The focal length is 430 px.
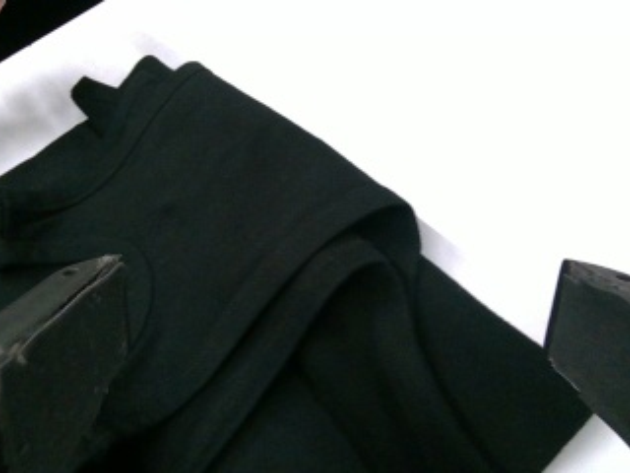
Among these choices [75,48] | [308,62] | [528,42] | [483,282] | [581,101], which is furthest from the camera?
[75,48]

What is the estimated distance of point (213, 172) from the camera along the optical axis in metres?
0.224

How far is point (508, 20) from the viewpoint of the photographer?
0.290 metres

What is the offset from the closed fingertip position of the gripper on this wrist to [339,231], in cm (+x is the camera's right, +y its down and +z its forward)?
(0.7, -0.9, 6.2)

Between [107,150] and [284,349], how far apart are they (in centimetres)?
21.7

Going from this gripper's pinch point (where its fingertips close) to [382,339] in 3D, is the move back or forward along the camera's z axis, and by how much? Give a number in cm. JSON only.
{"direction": "forward", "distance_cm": 5.8}

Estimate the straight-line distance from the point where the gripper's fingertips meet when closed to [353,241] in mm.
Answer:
62

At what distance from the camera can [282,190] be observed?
198 mm

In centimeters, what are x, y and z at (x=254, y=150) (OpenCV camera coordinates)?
(-3.1, -4.4, 21.7)

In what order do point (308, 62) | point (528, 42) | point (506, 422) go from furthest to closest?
point (308, 62), point (528, 42), point (506, 422)

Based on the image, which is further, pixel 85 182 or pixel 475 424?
pixel 85 182

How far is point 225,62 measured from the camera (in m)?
0.344

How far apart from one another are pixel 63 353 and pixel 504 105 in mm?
253

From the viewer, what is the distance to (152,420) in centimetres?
18.5

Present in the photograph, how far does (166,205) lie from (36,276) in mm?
98

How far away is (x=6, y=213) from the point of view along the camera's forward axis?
285 millimetres

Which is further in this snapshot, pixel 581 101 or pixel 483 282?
pixel 581 101

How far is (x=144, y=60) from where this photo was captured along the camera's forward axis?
1.125 feet

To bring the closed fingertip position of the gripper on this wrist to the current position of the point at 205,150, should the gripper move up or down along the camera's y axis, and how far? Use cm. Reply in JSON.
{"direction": "up", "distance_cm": 5.4}

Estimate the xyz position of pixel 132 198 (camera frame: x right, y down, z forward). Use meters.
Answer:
(-0.116, -0.024, 0.266)

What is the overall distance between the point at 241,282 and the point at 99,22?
0.418 m

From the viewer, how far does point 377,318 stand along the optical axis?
17.4cm

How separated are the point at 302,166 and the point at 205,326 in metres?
0.087

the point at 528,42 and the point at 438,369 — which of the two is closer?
the point at 438,369

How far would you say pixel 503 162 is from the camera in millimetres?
227

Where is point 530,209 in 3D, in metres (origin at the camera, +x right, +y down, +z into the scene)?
(0.102, -0.013, 0.208)

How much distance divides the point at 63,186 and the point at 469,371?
11.25 inches
